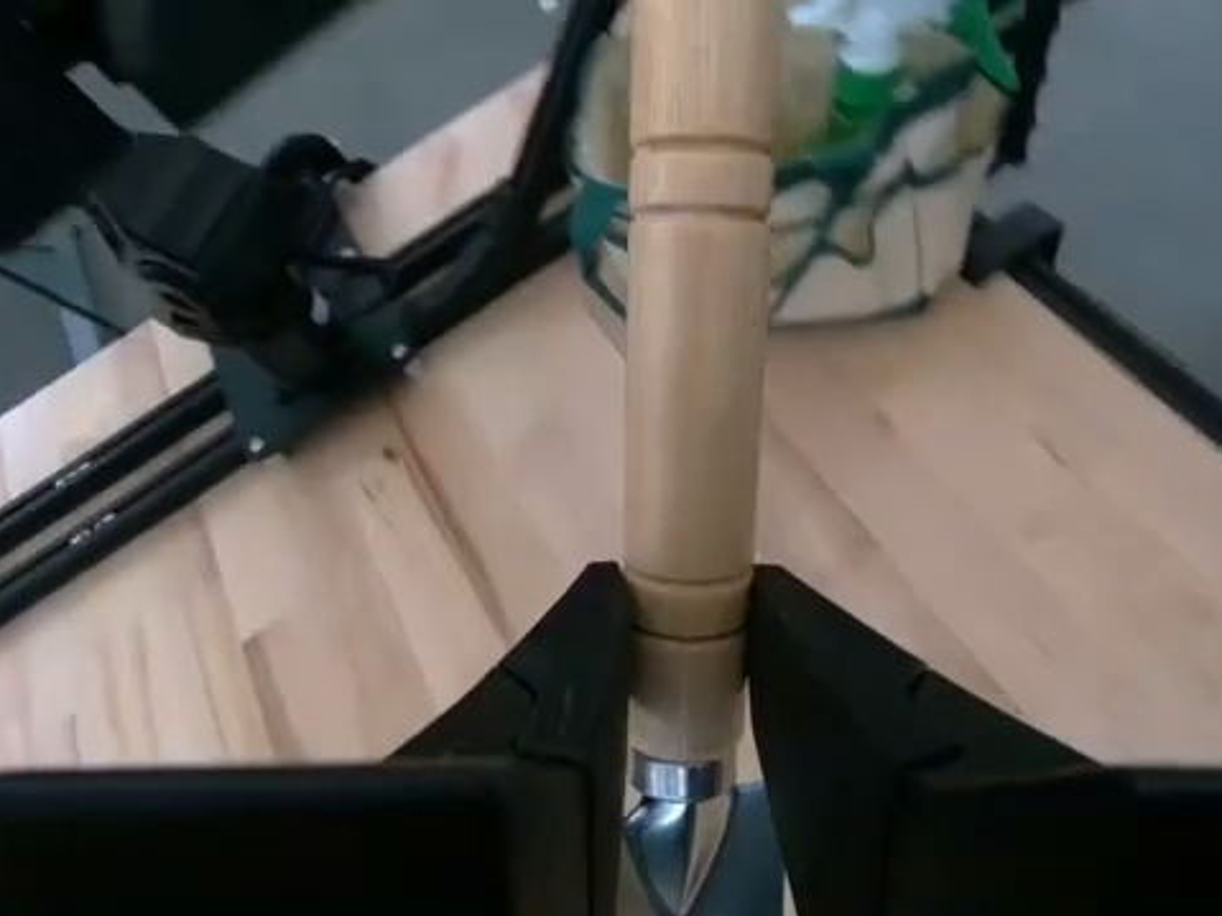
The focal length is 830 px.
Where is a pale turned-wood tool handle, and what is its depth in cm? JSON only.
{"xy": [705, 42], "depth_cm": 8.6}
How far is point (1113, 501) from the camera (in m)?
0.382
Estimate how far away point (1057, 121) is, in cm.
152.5
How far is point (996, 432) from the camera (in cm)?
41.2
